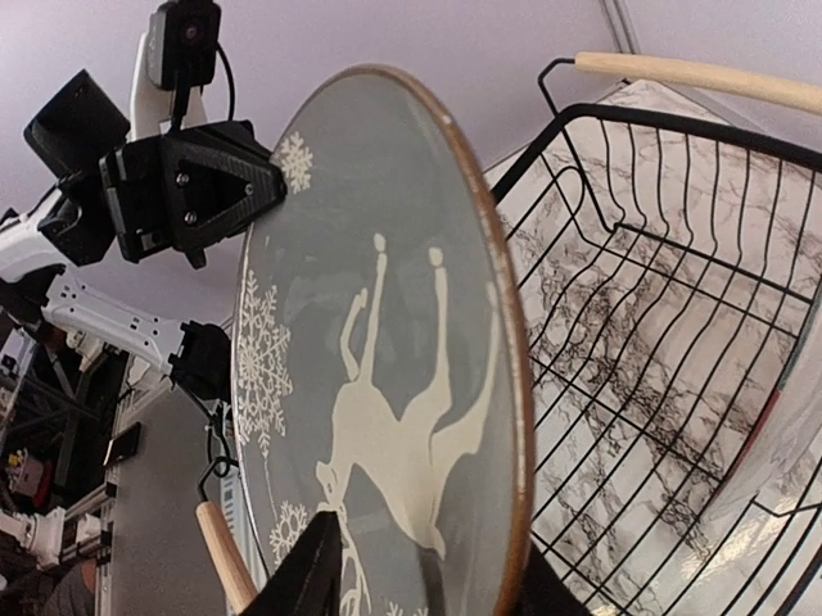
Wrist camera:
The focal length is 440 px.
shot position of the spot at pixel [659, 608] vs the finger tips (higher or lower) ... lower
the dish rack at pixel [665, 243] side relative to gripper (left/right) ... right
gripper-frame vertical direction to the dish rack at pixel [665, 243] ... down
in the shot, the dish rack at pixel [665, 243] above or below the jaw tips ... above
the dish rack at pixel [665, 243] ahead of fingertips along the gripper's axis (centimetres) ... 31.7
